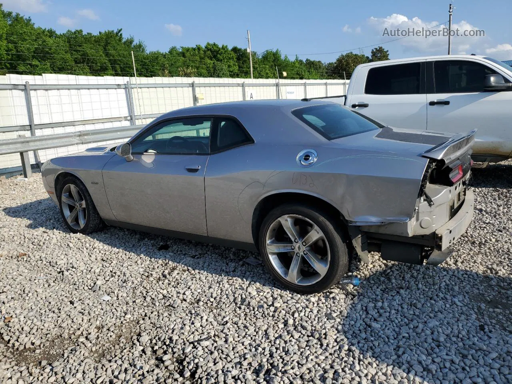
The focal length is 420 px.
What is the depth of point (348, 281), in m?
3.668
